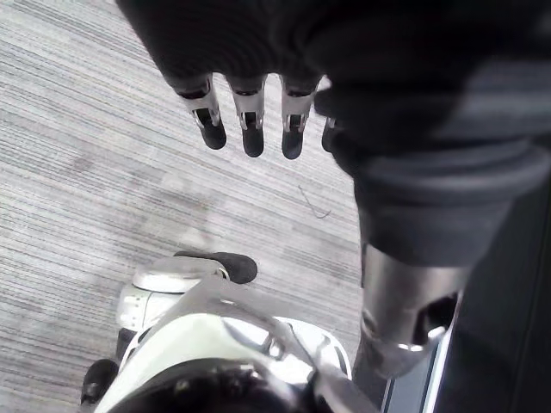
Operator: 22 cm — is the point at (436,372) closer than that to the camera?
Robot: nope
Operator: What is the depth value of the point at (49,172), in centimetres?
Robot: about 50.9 cm
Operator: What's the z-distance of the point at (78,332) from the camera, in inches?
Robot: about 19.7 in
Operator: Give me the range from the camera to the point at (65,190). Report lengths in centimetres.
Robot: about 51.3 cm
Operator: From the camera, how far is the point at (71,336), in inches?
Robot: about 19.6 in
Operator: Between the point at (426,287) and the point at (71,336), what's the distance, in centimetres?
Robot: about 64.9 cm
